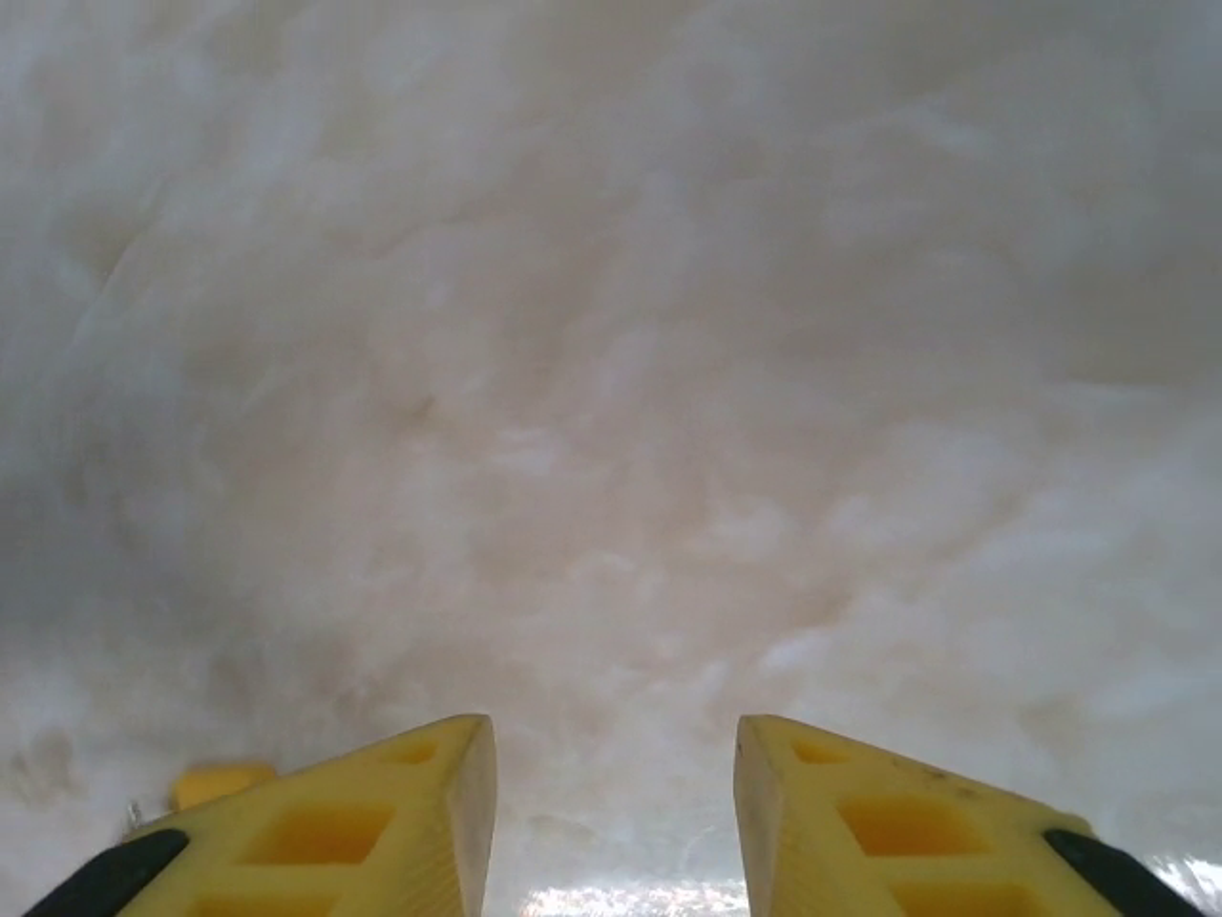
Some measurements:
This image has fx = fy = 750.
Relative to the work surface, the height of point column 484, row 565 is zero centimetres.
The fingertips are nine centimetres off the work surface.
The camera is eighteen centimetres above the work surface.
